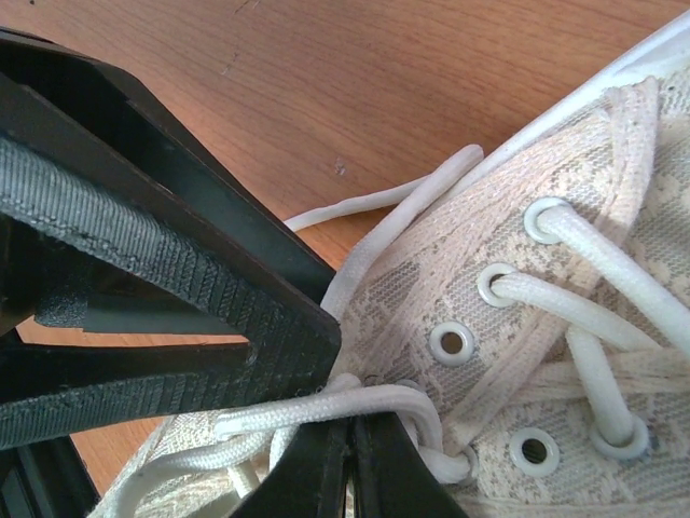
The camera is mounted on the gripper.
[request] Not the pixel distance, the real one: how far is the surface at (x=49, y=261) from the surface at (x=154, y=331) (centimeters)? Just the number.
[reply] 3.1
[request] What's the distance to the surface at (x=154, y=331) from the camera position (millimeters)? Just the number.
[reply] 111
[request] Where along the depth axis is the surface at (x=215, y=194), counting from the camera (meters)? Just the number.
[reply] 0.097
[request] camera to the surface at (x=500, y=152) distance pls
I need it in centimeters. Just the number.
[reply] 9.1
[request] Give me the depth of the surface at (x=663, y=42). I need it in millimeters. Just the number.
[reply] 84
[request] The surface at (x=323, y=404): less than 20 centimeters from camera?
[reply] Yes.
